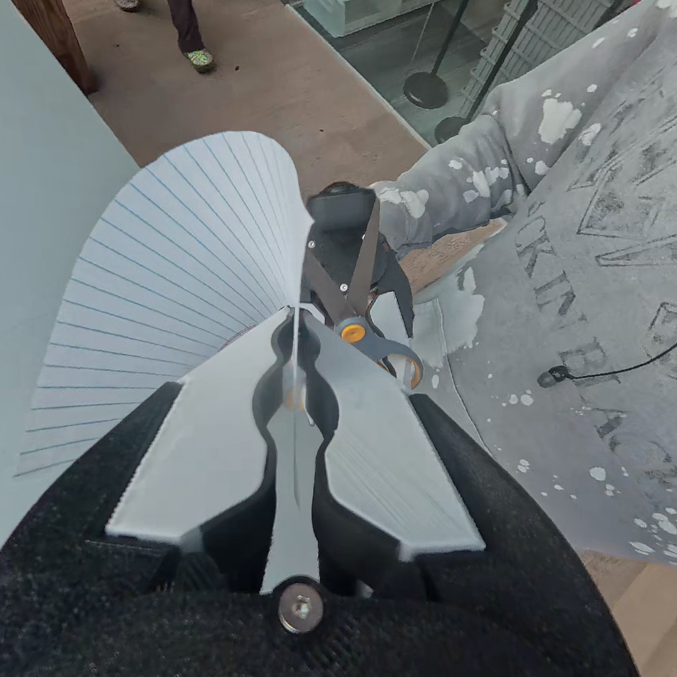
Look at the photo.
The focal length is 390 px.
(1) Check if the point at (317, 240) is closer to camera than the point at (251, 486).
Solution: no
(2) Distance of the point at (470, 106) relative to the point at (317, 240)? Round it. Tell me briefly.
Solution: Estimated: 230 centimetres.
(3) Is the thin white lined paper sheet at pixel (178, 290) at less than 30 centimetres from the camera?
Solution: yes
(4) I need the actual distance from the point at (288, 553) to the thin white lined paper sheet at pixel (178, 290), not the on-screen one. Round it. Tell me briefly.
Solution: Just about 58 centimetres.
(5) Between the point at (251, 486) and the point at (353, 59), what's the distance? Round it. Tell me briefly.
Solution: The distance is about 268 centimetres.
